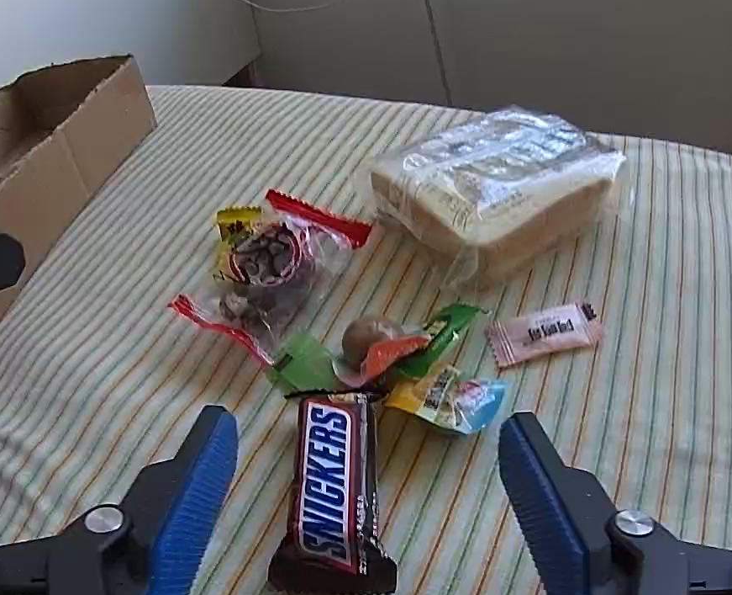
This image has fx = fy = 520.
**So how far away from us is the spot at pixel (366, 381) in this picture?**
It's 7 in away.

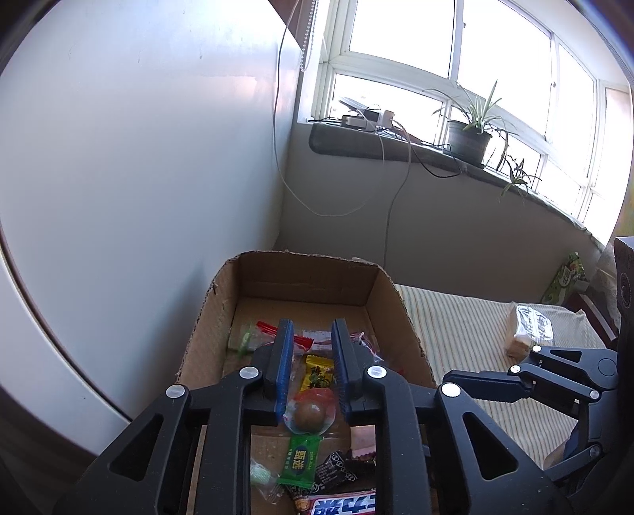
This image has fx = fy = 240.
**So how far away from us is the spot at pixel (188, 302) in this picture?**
It's 9 in away.

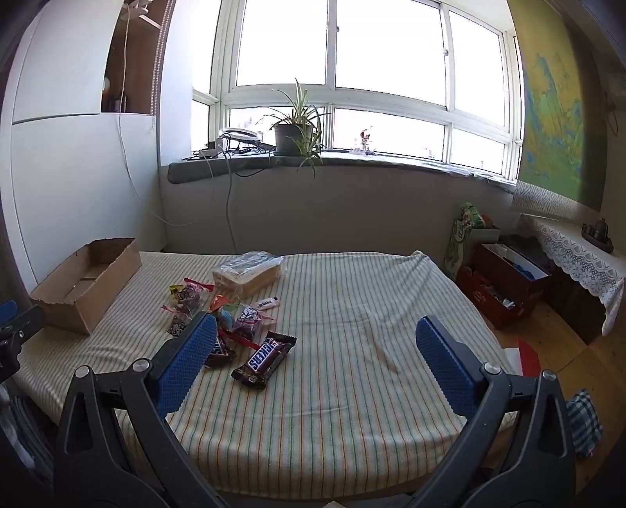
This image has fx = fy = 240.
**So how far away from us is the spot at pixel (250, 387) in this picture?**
It's 9 in away.

